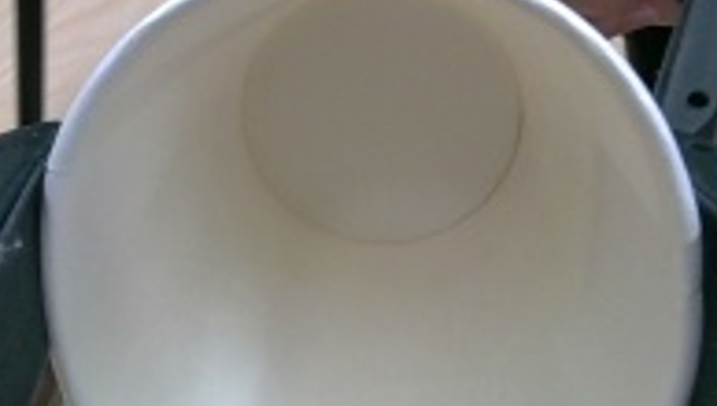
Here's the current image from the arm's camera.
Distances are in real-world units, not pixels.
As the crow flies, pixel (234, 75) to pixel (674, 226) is sixty-four millimetres.
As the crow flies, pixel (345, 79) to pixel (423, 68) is twelve millimetres.
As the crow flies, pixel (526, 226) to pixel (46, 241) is sixty-six millimetres.
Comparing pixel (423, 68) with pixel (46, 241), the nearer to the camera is pixel (46, 241).
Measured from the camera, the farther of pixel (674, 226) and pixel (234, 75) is pixel (234, 75).
